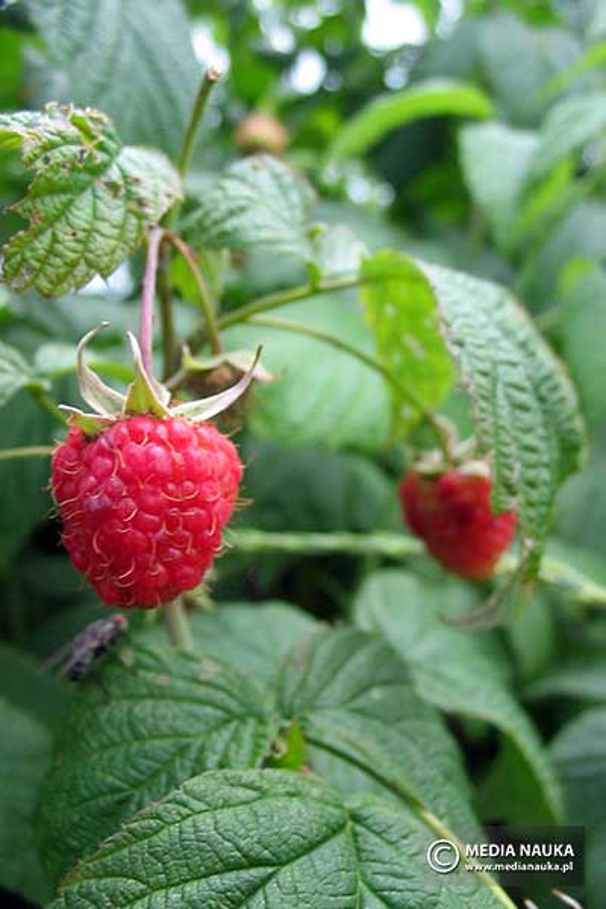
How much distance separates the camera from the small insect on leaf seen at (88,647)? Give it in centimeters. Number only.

17.6

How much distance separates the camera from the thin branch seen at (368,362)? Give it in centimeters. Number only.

19.4

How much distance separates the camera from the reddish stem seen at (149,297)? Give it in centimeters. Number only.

16.2

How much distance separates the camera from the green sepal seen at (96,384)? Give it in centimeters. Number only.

15.7

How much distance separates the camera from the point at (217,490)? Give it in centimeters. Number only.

15.6

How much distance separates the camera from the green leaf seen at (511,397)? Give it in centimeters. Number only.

17.9

